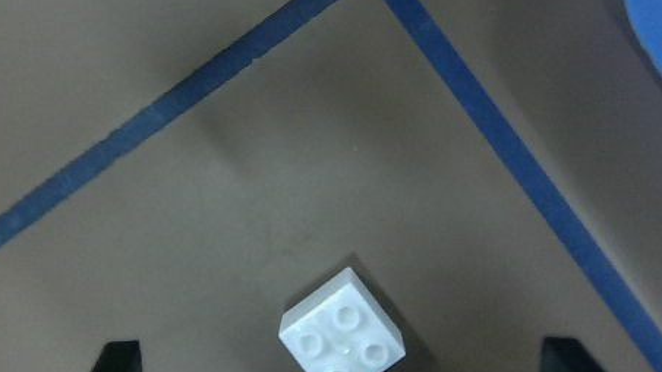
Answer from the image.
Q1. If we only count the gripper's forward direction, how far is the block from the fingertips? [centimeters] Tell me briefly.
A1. The block: 6.7 centimetres.

